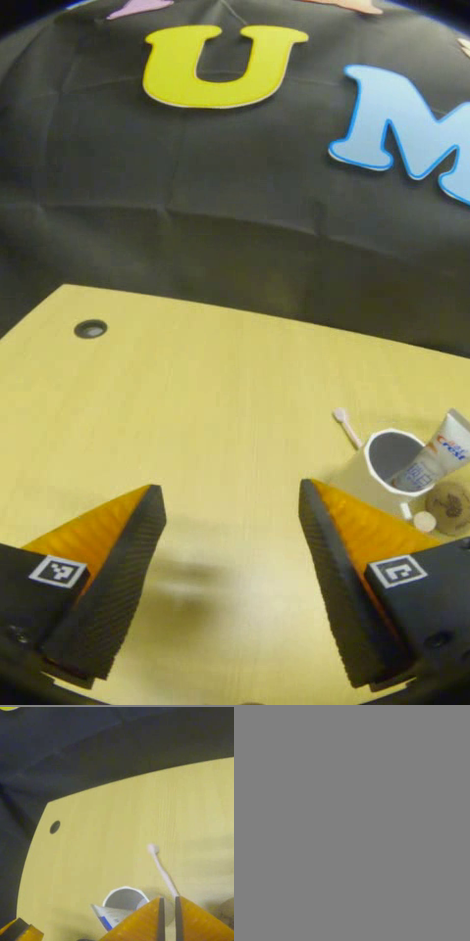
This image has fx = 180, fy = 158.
* **pixel (46, 767) rearward offset from the toothbrush seen at (161, 869):** 27.2 centimetres
* **distance between the toothbrush seen at (161, 869) and pixel (19, 829):** 82.2 centimetres
* **pixel (19, 829) distance from viewpoint:** 85.1 centimetres
* **range pixel (211, 893) to pixel (207, 932):** 16.4 centimetres
* **range to pixel (73, 879):** 37.9 centimetres
* **pixel (51, 808) distance to camera:** 63.5 centimetres
* **pixel (73, 879) to pixel (51, 808) dist:** 35.4 centimetres
